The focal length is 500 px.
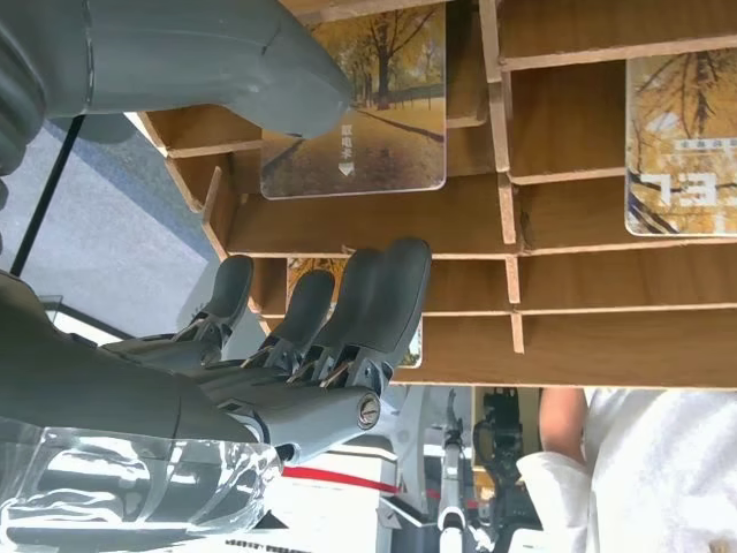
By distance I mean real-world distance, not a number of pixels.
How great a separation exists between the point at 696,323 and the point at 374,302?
4.83 inches

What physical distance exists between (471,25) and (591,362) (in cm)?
12.4

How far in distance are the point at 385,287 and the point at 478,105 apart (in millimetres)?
56

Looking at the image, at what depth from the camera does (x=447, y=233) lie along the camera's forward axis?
0.560ft

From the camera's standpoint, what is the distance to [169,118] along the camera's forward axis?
0.530ft

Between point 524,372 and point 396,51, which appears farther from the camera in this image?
point 524,372

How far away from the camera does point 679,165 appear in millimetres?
131

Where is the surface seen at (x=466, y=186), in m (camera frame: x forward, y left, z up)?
(0.176, -0.034, 0.032)

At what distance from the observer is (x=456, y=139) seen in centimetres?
17.2

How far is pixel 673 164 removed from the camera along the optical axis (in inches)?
5.17

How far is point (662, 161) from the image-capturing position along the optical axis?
0.13m

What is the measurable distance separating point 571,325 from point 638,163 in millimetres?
78

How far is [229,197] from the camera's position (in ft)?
0.62

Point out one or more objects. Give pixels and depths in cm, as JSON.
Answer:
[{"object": "room key", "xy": [373, 115], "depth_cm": 14.1}]

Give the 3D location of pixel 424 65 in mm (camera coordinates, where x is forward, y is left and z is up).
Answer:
(139, -15, 59)

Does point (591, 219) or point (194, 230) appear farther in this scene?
point (194, 230)

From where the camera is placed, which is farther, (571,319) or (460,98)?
(571,319)

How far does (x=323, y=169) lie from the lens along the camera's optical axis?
0.14m
